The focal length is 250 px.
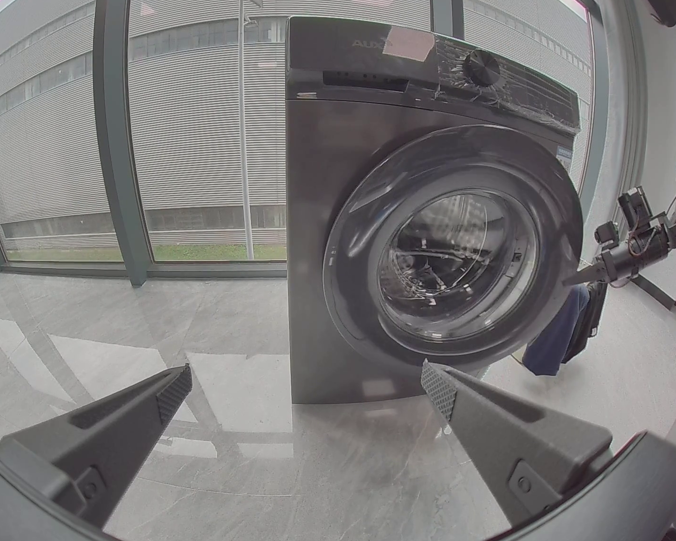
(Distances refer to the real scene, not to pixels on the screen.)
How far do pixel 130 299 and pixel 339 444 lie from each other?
106.7 cm

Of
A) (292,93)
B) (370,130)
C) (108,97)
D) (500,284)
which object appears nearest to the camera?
(292,93)

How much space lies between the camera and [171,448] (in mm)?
463

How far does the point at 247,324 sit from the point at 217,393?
1.028 ft

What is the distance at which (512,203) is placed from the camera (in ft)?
1.345

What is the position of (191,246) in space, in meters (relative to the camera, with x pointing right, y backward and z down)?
(-0.743, -1.117, -0.112)

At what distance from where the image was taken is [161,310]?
0.889m

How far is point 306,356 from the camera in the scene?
528 mm

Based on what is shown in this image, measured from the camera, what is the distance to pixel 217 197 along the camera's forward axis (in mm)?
1020

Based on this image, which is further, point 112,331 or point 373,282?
point 112,331

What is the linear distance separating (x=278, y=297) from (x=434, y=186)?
2.815 feet

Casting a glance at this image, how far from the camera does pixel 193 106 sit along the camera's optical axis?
0.792 meters

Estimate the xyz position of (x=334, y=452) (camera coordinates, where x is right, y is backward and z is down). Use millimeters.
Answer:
(4, -543, 452)

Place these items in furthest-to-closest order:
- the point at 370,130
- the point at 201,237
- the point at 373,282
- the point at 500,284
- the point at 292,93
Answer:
the point at 201,237 → the point at 500,284 → the point at 373,282 → the point at 370,130 → the point at 292,93

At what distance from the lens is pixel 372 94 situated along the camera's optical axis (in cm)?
28.8

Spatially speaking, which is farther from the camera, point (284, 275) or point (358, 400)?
point (284, 275)

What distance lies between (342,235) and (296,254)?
0.286 ft

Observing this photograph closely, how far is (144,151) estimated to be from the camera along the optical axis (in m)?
0.832

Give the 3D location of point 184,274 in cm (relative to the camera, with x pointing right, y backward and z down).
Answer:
(-77.3, -110.6, 3.4)

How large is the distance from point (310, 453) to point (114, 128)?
4.467 feet

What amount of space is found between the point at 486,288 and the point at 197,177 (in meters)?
1.152

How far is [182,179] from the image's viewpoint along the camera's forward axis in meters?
0.942

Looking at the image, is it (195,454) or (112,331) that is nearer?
(195,454)
